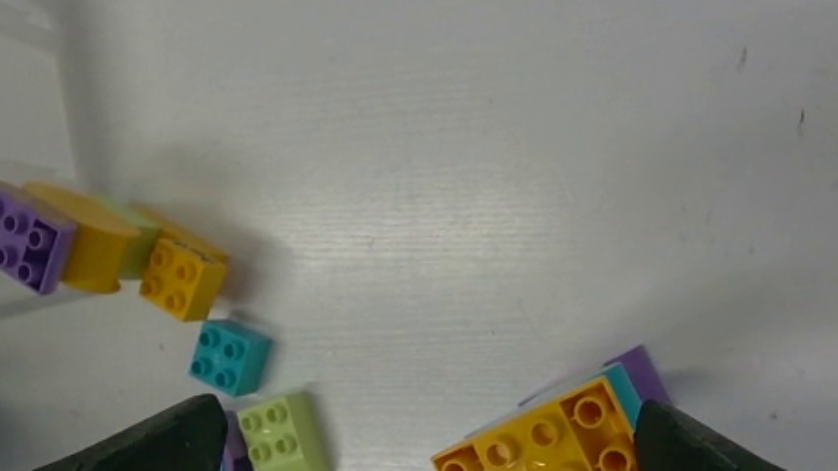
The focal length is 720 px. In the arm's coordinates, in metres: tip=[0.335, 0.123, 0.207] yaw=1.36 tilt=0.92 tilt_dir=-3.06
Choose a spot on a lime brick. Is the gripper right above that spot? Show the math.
Lime brick: at (283, 440)
Going straight down, the gripper lands at: (594, 361)
Error right in the picture ≈ -0.151 m
Error up in the picture ≈ -0.041 m
Picture right, in the arm's axes = (cos(yaw), sin(yaw)) = (cos(1.36), sin(1.36)) = (0.209, 0.978)
Picture up, in the arm's axes = (-sin(yaw), cos(yaw)) = (-0.978, 0.209)
Move = error right * picture right + error up * picture up = -0.151 * (0.209, 0.978) + (-0.041) * (-0.978, 0.209) = (0.009, -0.156) m
New position = tip + move = (0.335, 0.123) + (0.009, -0.156) = (0.344, -0.033) m
Length of the move = sqrt(0.009^2 + (-0.156)^2) = 0.156 m
Lined up (within 0.02 m)? 0.156 >= 0.02, so no
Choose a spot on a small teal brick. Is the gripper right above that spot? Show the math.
Small teal brick: at (232, 357)
Going straight down, the gripper lands at: (594, 361)
Error right in the picture ≈ -0.179 m
Error up in the picture ≈ 0.000 m
Picture right, in the arm's axes = (cos(yaw), sin(yaw)) = (cos(1.36), sin(1.36)) = (0.209, 0.978)
Picture up, in the arm's axes = (-sin(yaw), cos(yaw)) = (-0.978, 0.209)
Move = error right * picture right + error up * picture up = -0.179 * (0.209, 0.978) + 0.000 * (-0.978, 0.209) = (-0.037, -0.175) m
New position = tip + move = (0.335, 0.123) + (-0.037, -0.175) = (0.298, -0.052) m
Length of the move = sqrt((-0.037)^2 + (-0.175)^2) = 0.179 m
Lined up (within 0.02 m)? 0.179 >= 0.02, so no
